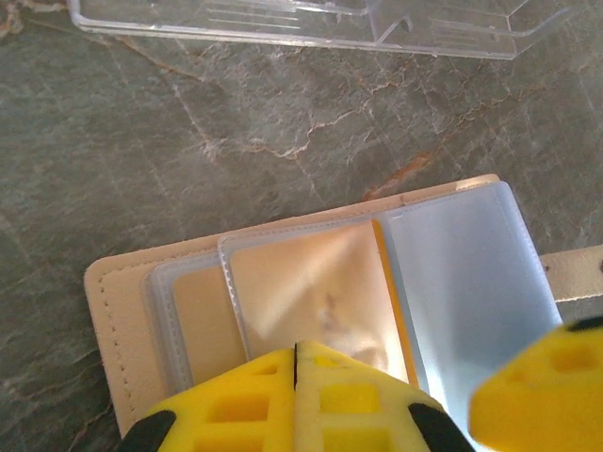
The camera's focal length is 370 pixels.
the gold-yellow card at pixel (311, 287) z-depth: 106 mm
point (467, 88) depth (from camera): 167 mm
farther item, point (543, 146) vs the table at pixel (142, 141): point (543, 146)
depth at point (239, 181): 107 mm
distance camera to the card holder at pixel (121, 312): 86 mm
